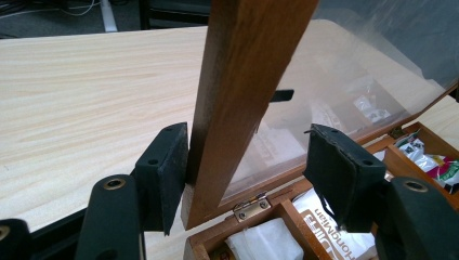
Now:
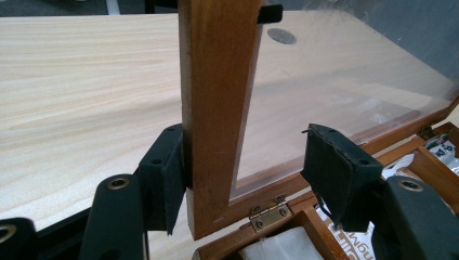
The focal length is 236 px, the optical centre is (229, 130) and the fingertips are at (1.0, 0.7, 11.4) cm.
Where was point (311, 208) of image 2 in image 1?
[287, 201]
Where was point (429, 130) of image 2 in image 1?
[399, 130]
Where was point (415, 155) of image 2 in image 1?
[385, 153]
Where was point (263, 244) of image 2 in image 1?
[246, 233]
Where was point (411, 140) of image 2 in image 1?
[382, 139]
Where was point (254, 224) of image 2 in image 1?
[238, 216]
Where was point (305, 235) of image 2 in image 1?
[283, 225]
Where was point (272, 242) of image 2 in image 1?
[254, 231]
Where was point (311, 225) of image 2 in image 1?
[287, 216]
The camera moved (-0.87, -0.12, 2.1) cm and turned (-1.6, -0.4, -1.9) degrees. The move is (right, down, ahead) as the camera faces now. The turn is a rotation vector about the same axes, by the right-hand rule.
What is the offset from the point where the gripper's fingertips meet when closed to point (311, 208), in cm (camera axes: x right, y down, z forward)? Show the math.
Same point in image 1: (287, 201)
Lens distortion: small
Without the rotation = (287, 201) rotated by (1.6, 0.4, 1.9) degrees = (286, 196)
Shift in x = 286 - 311 = -25 px
Pixels from centre = 286 - 229 = 57 px
Depth = (focal length * move right - pixels from centre * move ahead) / shift = (236 * (-0.87) - 57 * 2.1) / (-25) = (-205.32 - 119.7) / (-25) = -325.02 / (-25) = 13.0 cm
Right of the camera = (x - centre x) * depth / focal length = (311 - 229) * 13.0 / 236 = 4.5 cm
Down from the camera = (y - centre y) * depth / focal length = (208 - 130) * 13.0 / 236 = 4.3 cm
Offset = (right, down, depth) - fingertips = (4.5, 4.3, 13.0) - (1.0, 0.7, 11.4) = (3.5, 3.6, 1.6) cm
If I closed now, would that point be between the fingertips? no
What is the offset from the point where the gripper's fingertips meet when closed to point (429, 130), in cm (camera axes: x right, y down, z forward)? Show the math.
Same point in image 1: (399, 130)
Lens distortion: small
Without the rotation = (399, 130) rotated by (1.6, 0.4, 1.9) degrees = (402, 129)
Shift in x = 402 - 429 = -27 px
Pixels from centre = 402 - 229 = 173 px
Depth = (focal length * move right - pixels from centre * move ahead) / shift = (236 * (-0.87) - 173 * 2.1) / (-27) = (-205.32 - 363.3) / (-27) = -568.62 / (-27) = 21.1 cm
Right of the camera ≈ 18.1 cm
Down from the camera ≈ 0.0 cm
Offset = (right, down, depth) - fingertips = (18.1, 0.0, 21.1) - (1.0, 0.7, 11.4) = (17.1, -0.7, 9.7) cm
If I closed now, would that point be between the fingertips? no
